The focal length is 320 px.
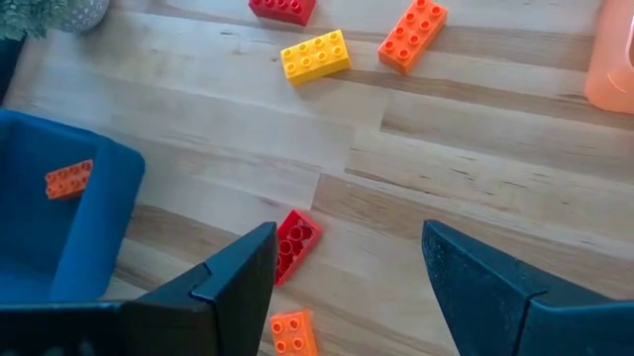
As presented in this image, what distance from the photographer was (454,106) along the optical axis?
29.7 cm

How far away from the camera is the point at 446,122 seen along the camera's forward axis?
29.6 cm

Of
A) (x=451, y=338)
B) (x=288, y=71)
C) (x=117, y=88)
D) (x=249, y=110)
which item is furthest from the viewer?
(x=117, y=88)

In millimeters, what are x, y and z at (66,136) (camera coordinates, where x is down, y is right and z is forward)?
(-53, -322, 398)

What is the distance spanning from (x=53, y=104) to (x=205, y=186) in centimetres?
26.2

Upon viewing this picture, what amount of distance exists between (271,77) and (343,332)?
26.6 centimetres

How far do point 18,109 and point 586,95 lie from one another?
0.660 meters

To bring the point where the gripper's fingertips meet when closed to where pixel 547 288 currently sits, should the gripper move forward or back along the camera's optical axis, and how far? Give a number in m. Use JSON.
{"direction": "back", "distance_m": 0.047}

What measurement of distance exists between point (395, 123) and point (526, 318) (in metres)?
0.262

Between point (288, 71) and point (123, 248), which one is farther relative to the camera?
point (123, 248)

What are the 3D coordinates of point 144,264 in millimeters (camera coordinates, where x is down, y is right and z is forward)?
(93, -197, 349)

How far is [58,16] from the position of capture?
353mm

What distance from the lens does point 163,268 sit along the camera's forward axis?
1.122 ft

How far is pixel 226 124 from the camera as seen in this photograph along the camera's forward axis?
35.1 centimetres

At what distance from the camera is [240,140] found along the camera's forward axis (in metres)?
0.344

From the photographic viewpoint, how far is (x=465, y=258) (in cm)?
7.9

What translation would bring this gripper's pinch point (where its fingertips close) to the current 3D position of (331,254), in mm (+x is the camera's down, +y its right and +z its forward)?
(53, -4, 193)

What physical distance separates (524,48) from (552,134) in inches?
3.29

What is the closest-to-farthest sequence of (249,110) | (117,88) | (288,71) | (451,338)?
(451,338) < (288,71) < (249,110) < (117,88)

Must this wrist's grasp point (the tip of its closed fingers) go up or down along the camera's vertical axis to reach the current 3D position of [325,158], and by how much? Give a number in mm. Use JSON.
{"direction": "up", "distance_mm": 39}

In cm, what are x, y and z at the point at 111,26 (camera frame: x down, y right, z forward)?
(-20.0, -27.7, 41.5)

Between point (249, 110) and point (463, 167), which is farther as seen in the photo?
point (249, 110)

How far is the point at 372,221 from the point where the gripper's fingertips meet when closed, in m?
0.194

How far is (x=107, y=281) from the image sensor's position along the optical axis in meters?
0.352

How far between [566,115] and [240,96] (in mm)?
312

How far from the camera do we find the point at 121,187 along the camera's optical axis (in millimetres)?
338

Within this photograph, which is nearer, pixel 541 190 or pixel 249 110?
pixel 541 190
